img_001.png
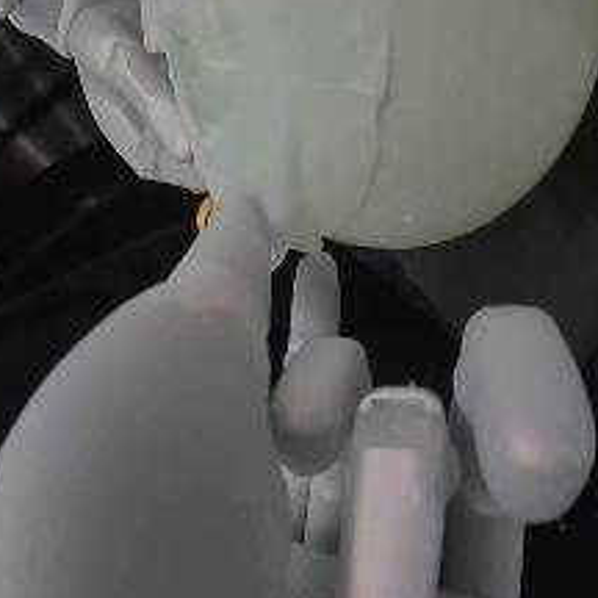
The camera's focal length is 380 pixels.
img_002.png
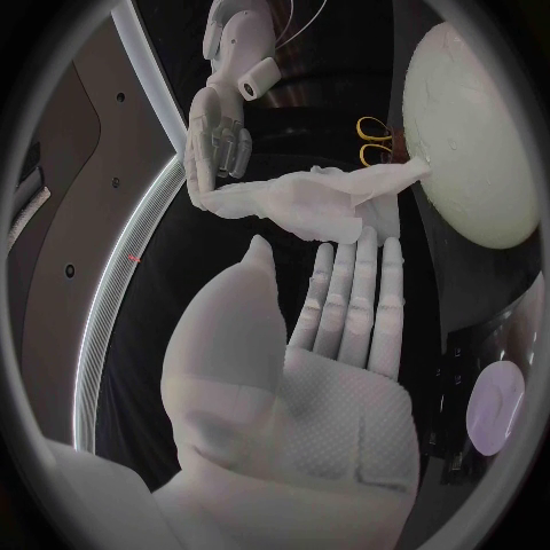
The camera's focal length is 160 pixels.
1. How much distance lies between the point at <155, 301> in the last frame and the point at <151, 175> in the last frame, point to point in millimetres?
Around 820mm, point to point.
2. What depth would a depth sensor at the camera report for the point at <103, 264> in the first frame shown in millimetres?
It's roughly 940mm from the lens.
